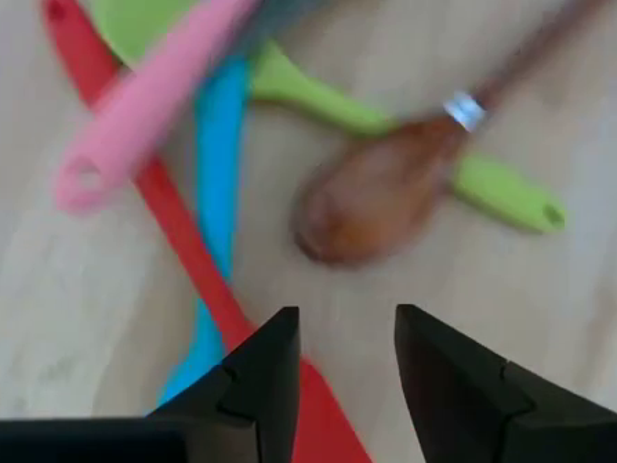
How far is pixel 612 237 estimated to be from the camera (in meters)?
0.204

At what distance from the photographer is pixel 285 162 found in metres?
0.174

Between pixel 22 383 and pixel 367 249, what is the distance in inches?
5.12

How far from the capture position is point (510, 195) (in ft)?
0.595

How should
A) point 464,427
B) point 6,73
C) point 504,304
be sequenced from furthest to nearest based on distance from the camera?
1. point 504,304
2. point 6,73
3. point 464,427

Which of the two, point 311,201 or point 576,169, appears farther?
point 576,169

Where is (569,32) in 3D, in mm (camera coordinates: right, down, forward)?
(117, -89, 202)

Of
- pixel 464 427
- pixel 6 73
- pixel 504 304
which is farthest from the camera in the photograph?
pixel 504 304

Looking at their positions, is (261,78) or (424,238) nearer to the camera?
(261,78)

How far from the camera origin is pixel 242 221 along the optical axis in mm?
170

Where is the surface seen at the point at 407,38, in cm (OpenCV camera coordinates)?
(4.1, -8.0, 18.7)

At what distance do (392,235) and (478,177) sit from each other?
0.158 feet

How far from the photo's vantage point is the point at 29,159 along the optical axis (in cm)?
15.7

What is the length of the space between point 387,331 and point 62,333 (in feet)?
0.400

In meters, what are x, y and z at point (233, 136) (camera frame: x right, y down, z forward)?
(-0.026, -0.033, 0.156)

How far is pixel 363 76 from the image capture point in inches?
7.19

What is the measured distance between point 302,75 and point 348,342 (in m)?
0.103

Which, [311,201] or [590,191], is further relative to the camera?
[590,191]

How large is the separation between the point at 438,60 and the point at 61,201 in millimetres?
157

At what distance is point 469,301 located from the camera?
0.618 ft

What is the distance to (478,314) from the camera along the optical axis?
7.44 inches

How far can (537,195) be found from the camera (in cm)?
18.3

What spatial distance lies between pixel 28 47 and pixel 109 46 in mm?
30
